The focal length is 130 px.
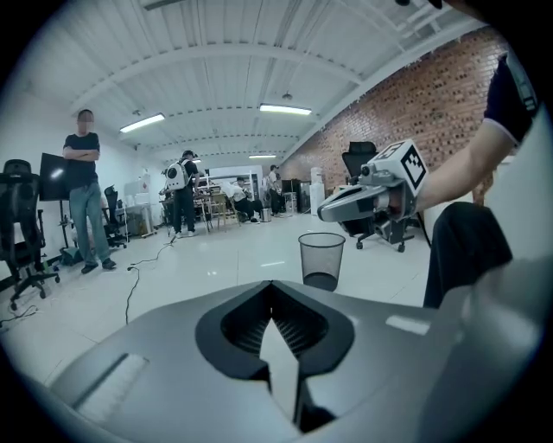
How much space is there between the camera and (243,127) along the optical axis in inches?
142.78

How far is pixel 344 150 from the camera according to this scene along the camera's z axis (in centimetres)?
254.7

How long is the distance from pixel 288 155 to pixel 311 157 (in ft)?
6.84

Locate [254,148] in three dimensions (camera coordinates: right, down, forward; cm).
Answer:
(-77.6, -311.9, 528.5)

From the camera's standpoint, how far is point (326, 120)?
289.9 cm

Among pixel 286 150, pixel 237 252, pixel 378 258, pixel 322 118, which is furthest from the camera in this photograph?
pixel 286 150

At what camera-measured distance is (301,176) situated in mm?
4757

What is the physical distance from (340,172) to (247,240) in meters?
2.63

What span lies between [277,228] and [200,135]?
406.1 cm

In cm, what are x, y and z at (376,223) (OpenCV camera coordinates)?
(18.0, 0.7, 19.1)

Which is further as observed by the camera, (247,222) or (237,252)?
(247,222)

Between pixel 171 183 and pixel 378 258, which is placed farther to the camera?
pixel 171 183

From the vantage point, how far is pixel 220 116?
2.78 m

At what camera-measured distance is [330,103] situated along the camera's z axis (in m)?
2.50

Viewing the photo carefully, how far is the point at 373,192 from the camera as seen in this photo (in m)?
0.15

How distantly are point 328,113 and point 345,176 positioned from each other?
183.4 centimetres

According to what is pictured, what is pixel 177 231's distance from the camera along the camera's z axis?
2062mm
